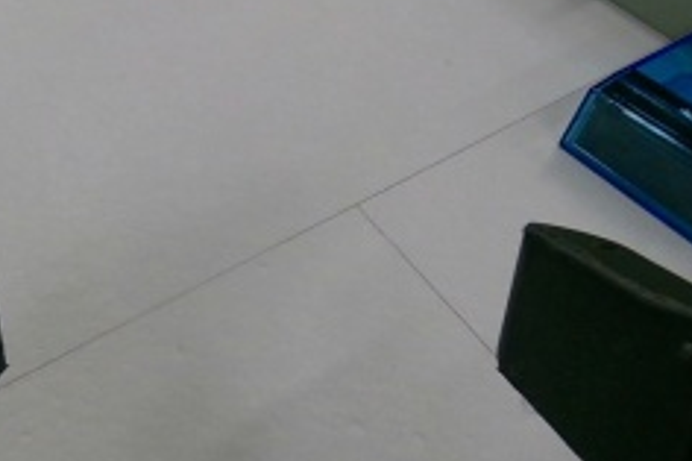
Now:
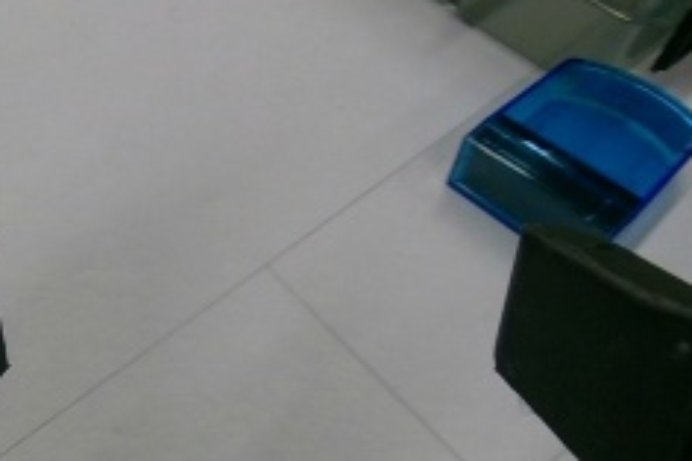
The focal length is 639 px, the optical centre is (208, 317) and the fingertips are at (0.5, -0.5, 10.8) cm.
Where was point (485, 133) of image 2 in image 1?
[615, 88]
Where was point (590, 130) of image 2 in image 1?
out of view
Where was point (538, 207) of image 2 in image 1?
[665, 169]
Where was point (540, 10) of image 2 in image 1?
out of view
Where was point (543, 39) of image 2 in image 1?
[680, 14]
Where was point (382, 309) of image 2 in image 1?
[479, 260]
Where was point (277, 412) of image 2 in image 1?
[356, 350]
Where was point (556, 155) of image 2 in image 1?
out of view
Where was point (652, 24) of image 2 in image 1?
out of view
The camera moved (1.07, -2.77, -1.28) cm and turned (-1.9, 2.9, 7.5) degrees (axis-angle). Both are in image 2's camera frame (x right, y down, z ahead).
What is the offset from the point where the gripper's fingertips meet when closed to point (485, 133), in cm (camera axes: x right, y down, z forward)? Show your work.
Match in image 1: (615, 88)
Lens distortion: small
With the camera's turn undone = (615, 88) rotated by (1.9, -2.9, -7.5) degrees = (542, 22)
Disparity in y = 22 - 133 = -111 px
Pixels from centre = 22 - 317 = -295 px
Depth = (focal length * move down - pixels from centre * move ahead) / disparity = (639 * (-2.77) - (-295) * (-1.28)) / (-111) = (-1770.03 - 377.6) / (-111) = -2147.63 / (-111) = 19.3 cm
Right of the camera = (x - centre x) * depth / focal length = (485 - 208) * 19.3 / 639 = 8.4 cm
Down from the camera = (y - centre y) * depth / focal length = (133 - 317) * 19.3 / 639 = -5.6 cm
Offset = (right, down, depth) - fingertips = (8.4, -5.6, 19.3) - (0.5, -0.5, 10.8) = (7.9, -5.1, 8.5) cm
Would closing now pinch that exact spot? no
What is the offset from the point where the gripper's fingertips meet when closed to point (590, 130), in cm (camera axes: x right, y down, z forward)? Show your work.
Match in image 1: out of view, so can't triangulate
Depth by eye: about 19.6 cm
Right of the camera: about 11.9 cm
Down from the camera: about -5.8 cm
Offset = (right, down, depth) - fingertips = (11.9, -5.8, 19.6) - (0.5, -0.5, 10.8) = (11.4, -5.3, 8.8) cm
Would closing now pinch that exact spot? no
